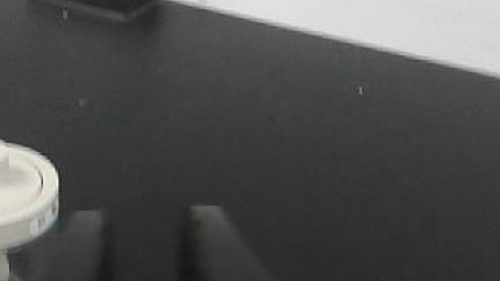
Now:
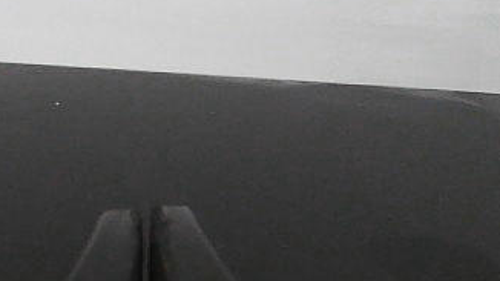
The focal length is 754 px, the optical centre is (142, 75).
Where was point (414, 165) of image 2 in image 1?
out of view
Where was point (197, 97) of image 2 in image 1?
out of view
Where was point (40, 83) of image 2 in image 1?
[347, 62]
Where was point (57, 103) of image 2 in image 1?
[362, 89]
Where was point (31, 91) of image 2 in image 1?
[337, 70]
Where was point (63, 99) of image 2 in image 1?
[369, 84]
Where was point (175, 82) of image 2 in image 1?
[493, 84]
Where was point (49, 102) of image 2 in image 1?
[354, 85]
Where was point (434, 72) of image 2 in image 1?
out of view
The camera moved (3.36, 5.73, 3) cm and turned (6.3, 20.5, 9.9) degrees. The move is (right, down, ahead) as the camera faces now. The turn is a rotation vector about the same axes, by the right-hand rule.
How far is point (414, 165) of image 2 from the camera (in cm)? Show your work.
In image 1: out of view, so can't triangulate
Depth ≈ 66.9 cm
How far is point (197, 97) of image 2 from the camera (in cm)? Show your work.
In image 1: out of view, so can't triangulate
Depth ≈ 79.5 cm
